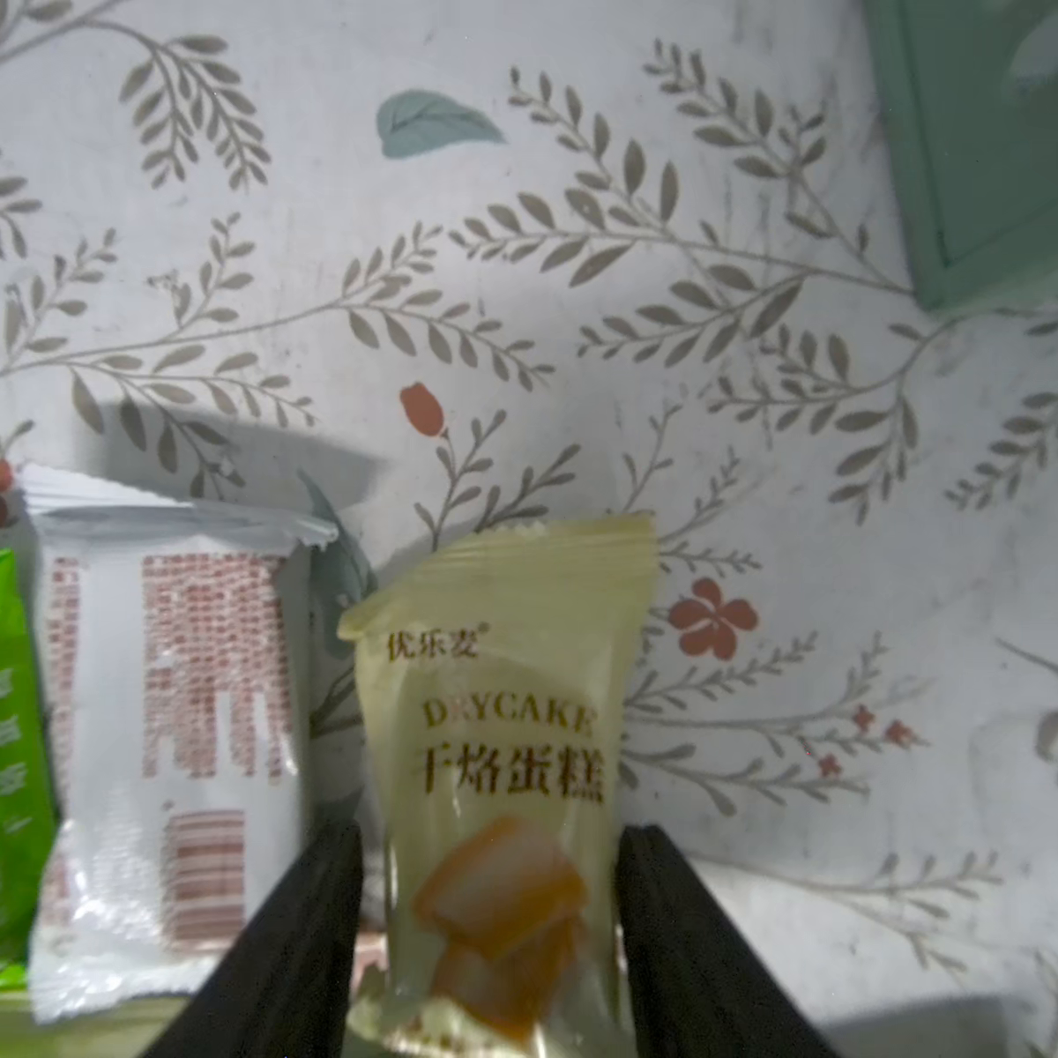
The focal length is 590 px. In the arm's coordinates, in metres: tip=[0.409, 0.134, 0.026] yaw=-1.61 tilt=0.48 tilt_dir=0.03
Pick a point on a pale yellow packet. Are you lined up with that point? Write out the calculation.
Pale yellow packet: pixel (500, 696)
Spot straight below the gripper: (500, 856)
Offset right in the image ~ 0.000 m
Offset up in the image ~ 0.025 m
Image right, in the arm's axes = (cos(yaw), sin(yaw)) = (cos(-1.61), sin(-1.61)) = (-0.039, -0.999)
Image up, in the arm's axes = (-sin(yaw), cos(yaw)) = (0.999, -0.039)
Move = offset right * image right + offset up * image up = 0.000 * (-0.039, -0.999) + 0.025 * (0.999, -0.039) = (0.025, -0.001) m
Target = tip + move = (0.409, 0.134) + (0.025, -0.001) = (0.434, 0.133) m
Distance to move = sqrt(0.025**2 + (-0.001)**2) = 0.025 m
Lined up (within 0.02 m)? 0.025 >= 0.02, so no
